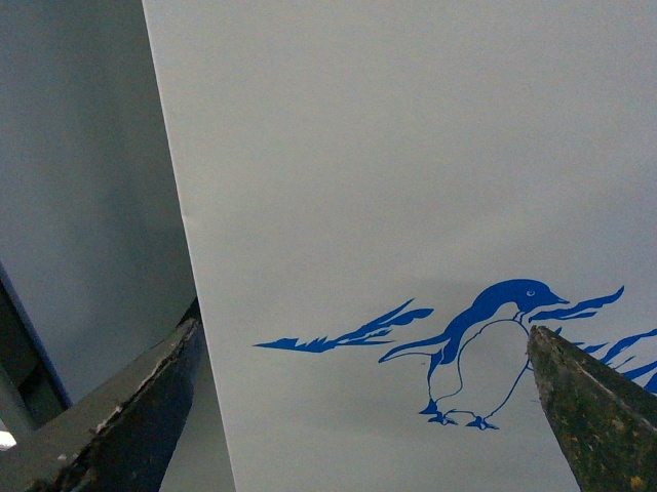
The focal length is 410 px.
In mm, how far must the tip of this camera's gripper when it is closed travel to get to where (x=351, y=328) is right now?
146

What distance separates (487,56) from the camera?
16.6 centimetres

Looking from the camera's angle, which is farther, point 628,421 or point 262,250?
point 262,250

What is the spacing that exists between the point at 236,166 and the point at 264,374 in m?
0.148

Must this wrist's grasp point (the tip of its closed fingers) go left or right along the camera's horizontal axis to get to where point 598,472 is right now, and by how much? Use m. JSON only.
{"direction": "right", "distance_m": 0.043}

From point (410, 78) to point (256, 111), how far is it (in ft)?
0.226

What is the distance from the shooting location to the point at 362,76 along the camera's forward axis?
6.82 inches

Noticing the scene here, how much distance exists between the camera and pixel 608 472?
75mm

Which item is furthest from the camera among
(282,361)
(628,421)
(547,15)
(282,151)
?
(282,361)

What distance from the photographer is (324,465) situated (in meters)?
0.321

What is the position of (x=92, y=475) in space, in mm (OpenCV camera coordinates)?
(-36, 34, 62)

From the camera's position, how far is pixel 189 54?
0.175m

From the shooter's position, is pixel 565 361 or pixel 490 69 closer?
pixel 565 361

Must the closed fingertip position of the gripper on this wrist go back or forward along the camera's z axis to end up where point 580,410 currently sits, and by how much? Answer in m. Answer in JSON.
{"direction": "back", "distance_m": 0.020}

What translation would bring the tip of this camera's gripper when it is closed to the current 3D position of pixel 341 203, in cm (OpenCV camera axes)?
(-0.2, -4.6, 10.3)

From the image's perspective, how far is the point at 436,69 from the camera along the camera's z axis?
0.170 meters

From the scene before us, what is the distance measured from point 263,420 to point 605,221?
25.5cm

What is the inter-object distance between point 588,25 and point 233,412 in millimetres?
307

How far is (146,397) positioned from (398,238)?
6.23 inches

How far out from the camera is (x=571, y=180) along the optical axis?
18.9 centimetres

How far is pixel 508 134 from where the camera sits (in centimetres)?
18.0

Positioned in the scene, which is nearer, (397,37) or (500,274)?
(397,37)

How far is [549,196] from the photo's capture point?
194mm

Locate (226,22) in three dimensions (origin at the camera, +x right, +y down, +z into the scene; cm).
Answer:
(-4.2, -9.5, 16.7)

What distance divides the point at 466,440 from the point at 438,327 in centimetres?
10.6

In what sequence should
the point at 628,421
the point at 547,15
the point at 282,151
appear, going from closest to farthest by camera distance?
the point at 628,421 → the point at 547,15 → the point at 282,151

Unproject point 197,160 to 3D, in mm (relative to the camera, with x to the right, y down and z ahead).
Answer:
(-64, -45, 201)
